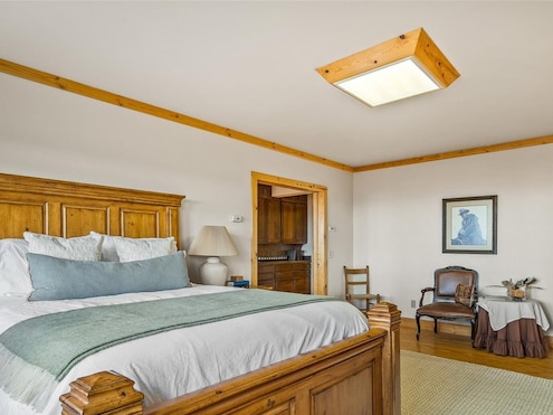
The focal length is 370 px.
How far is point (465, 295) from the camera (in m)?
4.859
